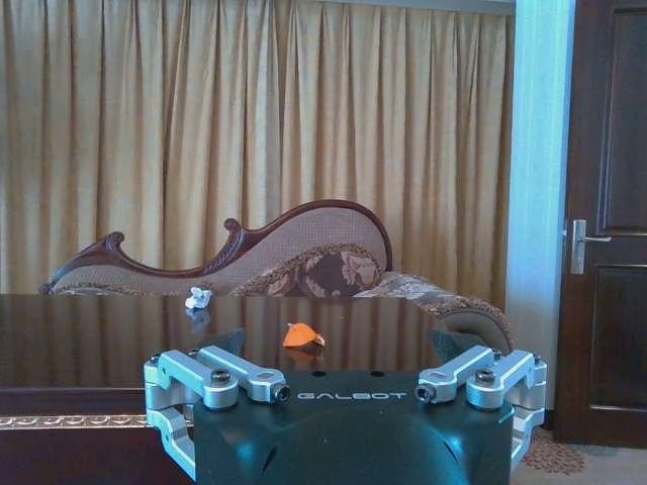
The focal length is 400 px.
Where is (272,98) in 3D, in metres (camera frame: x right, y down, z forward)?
(-0.292, -0.909, 2.457)

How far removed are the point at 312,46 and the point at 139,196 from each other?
1.434 metres

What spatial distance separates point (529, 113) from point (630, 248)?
2.694ft

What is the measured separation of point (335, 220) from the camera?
6.462 feet

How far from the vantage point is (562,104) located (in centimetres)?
178.9

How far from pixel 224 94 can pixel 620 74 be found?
2029mm

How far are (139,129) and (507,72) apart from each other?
241.8cm

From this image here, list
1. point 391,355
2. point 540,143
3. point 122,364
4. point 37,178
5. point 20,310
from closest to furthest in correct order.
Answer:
point 122,364 < point 391,355 < point 20,310 < point 540,143 < point 37,178

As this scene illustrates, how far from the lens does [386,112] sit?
2.576 m

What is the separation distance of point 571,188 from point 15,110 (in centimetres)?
300.9

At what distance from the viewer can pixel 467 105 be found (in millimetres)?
2634

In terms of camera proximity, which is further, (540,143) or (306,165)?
(306,165)

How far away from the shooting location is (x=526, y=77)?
208.9 cm

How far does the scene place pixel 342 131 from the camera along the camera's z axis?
2545 mm

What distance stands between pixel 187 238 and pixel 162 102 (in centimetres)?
83.6

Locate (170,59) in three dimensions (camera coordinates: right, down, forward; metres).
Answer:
(-0.906, -1.130, 2.393)

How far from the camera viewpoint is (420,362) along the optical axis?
457 millimetres

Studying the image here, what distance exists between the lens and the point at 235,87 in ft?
8.000

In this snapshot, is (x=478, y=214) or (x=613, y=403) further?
(x=478, y=214)

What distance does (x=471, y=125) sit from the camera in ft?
8.708

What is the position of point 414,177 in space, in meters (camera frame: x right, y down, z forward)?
(0.629, -0.444, 2.607)

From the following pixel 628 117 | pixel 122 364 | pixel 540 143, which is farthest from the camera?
pixel 540 143

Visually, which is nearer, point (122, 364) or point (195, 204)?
point (122, 364)
